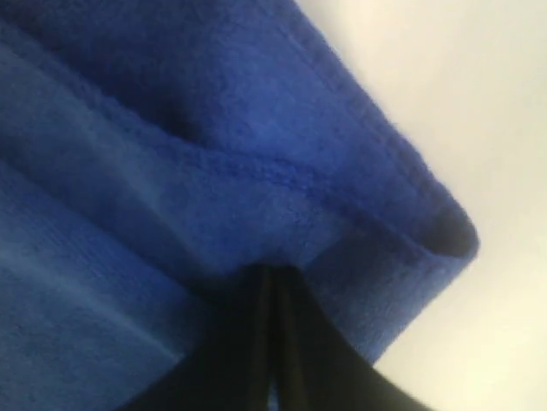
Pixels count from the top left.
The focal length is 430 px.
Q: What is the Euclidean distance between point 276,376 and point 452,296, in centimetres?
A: 5.1 centimetres
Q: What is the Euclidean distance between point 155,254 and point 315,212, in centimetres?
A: 4.3 centimetres
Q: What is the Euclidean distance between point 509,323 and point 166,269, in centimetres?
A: 9.3 centimetres
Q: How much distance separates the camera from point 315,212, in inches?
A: 4.2 inches
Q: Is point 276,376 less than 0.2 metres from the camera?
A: yes
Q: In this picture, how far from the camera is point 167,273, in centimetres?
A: 11.4 centimetres
